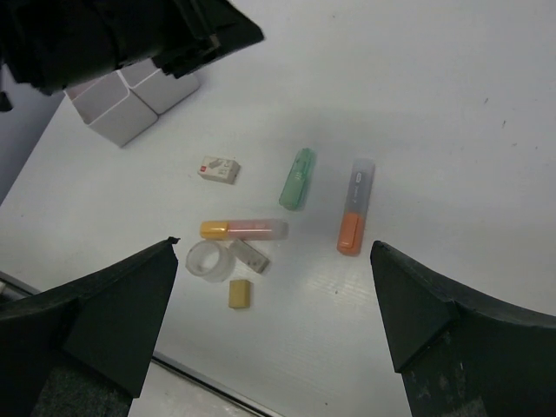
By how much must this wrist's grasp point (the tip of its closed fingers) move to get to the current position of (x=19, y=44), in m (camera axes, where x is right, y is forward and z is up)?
(-0.149, 0.048, 0.113)

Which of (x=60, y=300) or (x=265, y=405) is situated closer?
(x=60, y=300)

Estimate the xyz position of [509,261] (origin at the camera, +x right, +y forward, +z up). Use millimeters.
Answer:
(217, 326, -53)

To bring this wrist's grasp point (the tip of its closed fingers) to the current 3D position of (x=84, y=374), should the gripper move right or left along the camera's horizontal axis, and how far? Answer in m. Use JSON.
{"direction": "left", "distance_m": 0.044}

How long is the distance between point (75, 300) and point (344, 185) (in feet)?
1.188

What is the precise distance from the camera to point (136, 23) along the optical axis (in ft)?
0.751

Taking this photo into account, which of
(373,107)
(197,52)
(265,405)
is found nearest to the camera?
(197,52)

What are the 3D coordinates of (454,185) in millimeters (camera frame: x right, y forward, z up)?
(185, 372, 23)

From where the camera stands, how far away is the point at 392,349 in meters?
0.120

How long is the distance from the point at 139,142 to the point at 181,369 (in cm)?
38.1

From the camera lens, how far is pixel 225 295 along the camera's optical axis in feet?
1.383

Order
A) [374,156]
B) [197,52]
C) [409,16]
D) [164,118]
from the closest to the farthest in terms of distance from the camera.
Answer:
[197,52], [374,156], [409,16], [164,118]

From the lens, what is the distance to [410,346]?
103 millimetres

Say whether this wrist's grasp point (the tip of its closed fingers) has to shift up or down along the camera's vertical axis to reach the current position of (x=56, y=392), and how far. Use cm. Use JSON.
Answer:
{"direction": "down", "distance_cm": 2.2}

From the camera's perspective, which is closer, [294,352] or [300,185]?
[294,352]

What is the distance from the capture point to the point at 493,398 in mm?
65

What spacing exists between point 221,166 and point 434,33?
342 millimetres

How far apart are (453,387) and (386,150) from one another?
36.7cm

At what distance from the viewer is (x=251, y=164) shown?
0.484 m

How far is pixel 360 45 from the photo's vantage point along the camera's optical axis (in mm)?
494

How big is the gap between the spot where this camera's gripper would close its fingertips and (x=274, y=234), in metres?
0.273

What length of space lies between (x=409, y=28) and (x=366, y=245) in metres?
0.320

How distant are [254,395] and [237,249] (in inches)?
6.51

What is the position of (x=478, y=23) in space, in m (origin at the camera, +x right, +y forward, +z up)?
(0.250, 0.438, 0.238)

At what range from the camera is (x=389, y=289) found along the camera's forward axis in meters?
0.123

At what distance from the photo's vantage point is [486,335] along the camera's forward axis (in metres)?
0.064
